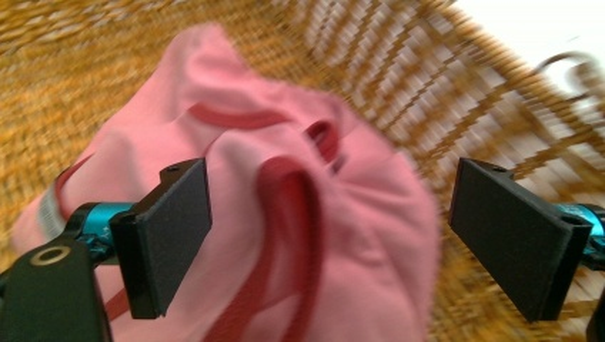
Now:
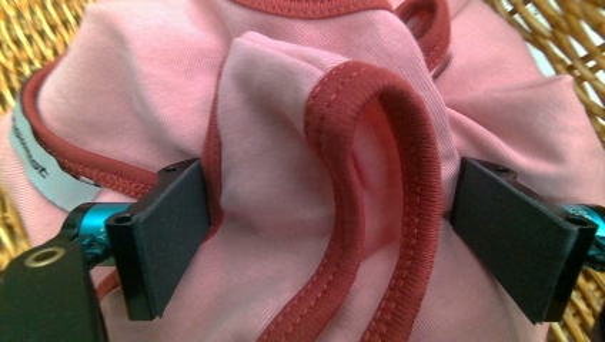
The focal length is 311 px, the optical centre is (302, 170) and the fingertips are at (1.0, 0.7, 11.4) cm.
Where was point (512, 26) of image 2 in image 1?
[382, 139]
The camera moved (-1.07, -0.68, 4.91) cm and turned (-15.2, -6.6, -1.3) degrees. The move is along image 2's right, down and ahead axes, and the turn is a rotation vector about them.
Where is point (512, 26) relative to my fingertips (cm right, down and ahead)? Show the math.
Same point in image 1: (382, 139)
Lens distortion: small
With the camera's turn undone = (382, 139) rotated by (15.2, 6.6, 1.3) degrees = (430, 51)
Parallax in x = 430 - 512 = -82 px
Pixels from centre = 430 - 302 = 128 px
Depth = (focal length * move right - pixels from centre * move ahead) / parallax = (311 * (-1.07) - 128 * 4.91) / (-82) = (-332.77 - 628.48) / (-82) = -961.25 / (-82) = 11.7 cm
Right of the camera = (x - centre x) * depth / focal length = (512 - 302) * 11.7 / 311 = 7.9 cm
Down from the camera = (y - centre y) * depth / focal length = (26 - 170) * 11.7 / 311 = -5.4 cm
From the fingertips = (right, down, depth) - fingertips = (7.9, -5.4, 11.7) - (1.0, 0.7, 11.4) = (6.9, -6.1, 0.3) cm
Between the fingers? no
